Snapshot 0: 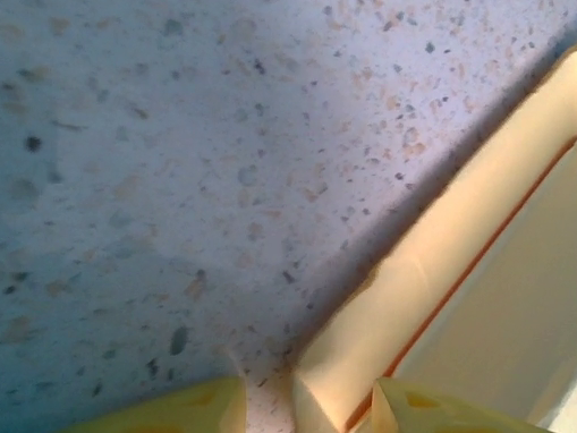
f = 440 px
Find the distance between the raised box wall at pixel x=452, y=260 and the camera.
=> 12.9cm.
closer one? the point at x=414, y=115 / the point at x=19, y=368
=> The point at x=19, y=368.
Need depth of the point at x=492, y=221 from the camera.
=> 13.8cm.
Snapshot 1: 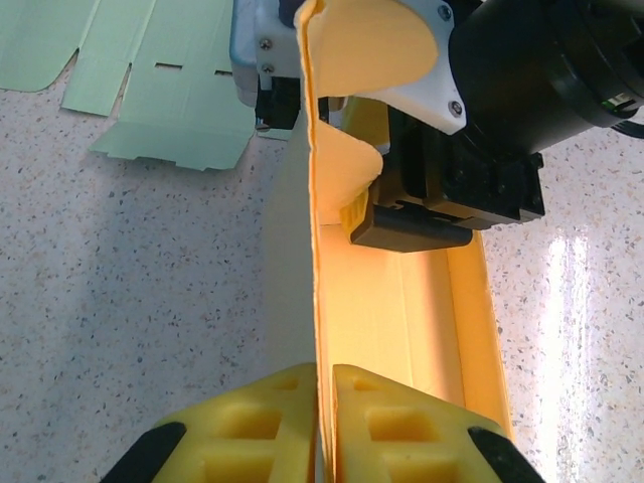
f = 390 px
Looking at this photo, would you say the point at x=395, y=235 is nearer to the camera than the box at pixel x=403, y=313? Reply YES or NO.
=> YES.
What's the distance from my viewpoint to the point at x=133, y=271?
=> 24.7cm.
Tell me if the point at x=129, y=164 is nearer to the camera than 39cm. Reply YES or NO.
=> YES.
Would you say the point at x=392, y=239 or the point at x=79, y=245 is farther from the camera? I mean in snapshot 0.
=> The point at x=392, y=239.
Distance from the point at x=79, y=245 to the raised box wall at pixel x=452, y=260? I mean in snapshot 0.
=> 10.1cm.
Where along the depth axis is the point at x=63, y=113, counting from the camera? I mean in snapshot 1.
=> 27.9cm.
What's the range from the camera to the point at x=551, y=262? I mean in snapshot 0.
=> 12.7cm.
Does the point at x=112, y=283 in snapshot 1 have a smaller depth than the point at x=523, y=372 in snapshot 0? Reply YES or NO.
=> NO.
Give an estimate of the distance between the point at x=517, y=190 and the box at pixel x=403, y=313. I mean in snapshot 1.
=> 9.4cm.
